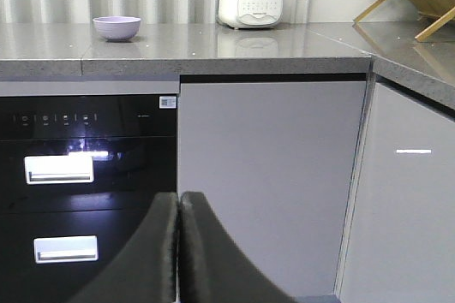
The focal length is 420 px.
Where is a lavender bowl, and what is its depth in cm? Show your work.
Position in the image: (116, 28)
Edges: (96, 28), (138, 28)
Size in the image = 138 - 96 = 42 px
True size: about 11.4 cm
Distance from the camera = focal length * true size / size in the image = 420 * 11.4 / 42 = 114.0 cm
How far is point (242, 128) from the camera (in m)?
1.062
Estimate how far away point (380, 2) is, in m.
1.549
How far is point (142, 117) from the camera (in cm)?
103.6
